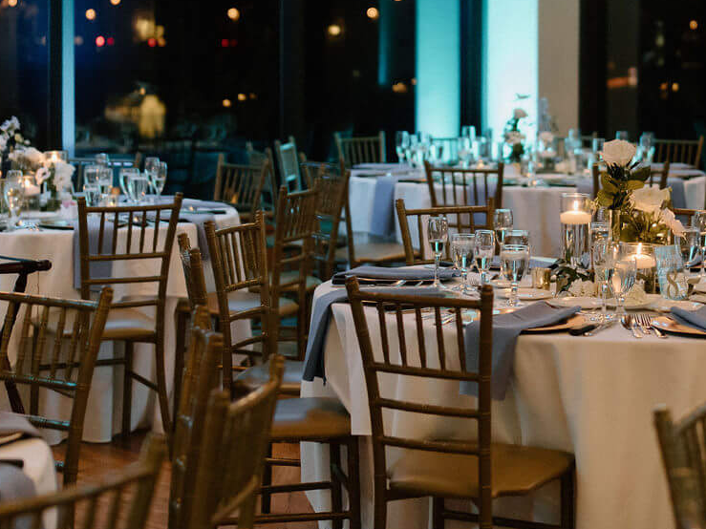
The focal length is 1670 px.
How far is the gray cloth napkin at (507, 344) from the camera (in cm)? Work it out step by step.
Opposite edges: (577, 306), (496, 399)
Physical size ≈ 35.8 cm
Size in the image = √((577 − 496)² + (399 − 306)²) = 123 px
Distance = focal length × physical size / size in the image = 1670 × 35.8 / 123 = 486.1 cm
